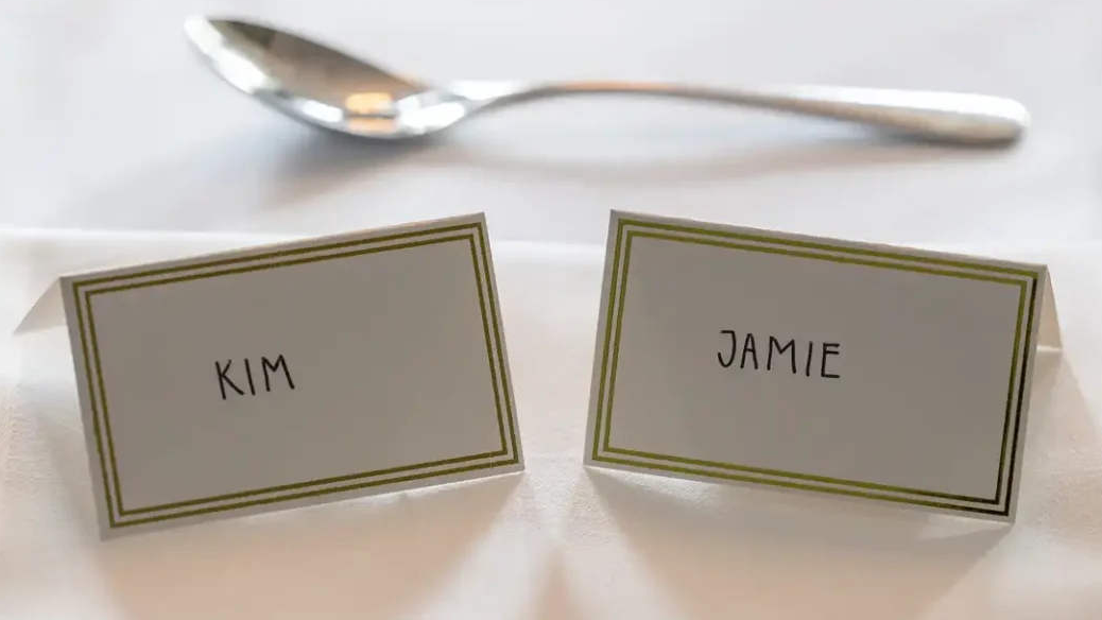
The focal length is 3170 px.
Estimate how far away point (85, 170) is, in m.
0.764
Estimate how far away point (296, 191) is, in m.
0.755
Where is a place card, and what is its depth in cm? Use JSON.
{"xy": [814, 363], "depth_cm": 62.4}
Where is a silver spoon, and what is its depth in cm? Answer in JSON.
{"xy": [437, 110], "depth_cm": 77.3}
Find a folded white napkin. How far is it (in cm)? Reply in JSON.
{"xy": [539, 568], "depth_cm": 61.4}
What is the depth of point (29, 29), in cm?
81.7
